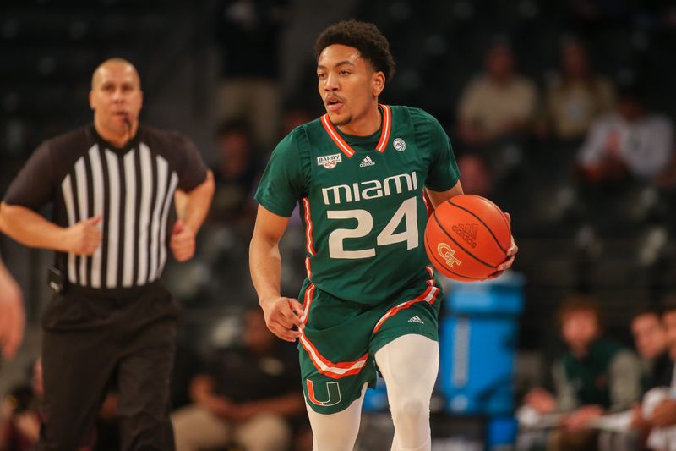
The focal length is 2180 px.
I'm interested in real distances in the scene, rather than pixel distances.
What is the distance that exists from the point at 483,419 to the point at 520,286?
1758 mm

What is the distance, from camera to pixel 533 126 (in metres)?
23.2

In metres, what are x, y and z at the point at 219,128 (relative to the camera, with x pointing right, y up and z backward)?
(-1.39, 1.14, -25.58)

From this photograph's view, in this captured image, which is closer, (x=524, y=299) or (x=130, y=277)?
(x=130, y=277)

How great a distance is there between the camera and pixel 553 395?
1934 centimetres

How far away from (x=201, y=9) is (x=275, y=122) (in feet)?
6.87

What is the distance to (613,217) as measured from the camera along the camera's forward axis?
21.1m

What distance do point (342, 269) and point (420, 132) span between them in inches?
30.9

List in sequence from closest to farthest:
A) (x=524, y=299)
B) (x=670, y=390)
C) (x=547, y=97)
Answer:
(x=670, y=390) < (x=524, y=299) < (x=547, y=97)

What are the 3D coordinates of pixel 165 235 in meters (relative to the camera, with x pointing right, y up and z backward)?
(-0.95, -0.06, -12.03)

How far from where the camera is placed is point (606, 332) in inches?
776

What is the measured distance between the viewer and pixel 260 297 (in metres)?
9.46

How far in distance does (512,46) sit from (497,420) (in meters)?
8.72

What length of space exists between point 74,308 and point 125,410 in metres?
0.68

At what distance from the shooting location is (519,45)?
2536 centimetres

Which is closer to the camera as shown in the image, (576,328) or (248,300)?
(576,328)

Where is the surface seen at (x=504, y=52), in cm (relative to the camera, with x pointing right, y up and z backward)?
(181, 188, -2377)

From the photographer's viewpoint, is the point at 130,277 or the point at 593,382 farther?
the point at 593,382

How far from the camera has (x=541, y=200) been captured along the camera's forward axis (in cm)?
2214

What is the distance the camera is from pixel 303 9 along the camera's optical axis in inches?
1133

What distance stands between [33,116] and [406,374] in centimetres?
1685

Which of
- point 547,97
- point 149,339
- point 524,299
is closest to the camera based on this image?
point 149,339

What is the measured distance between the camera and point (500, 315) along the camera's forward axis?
709 inches
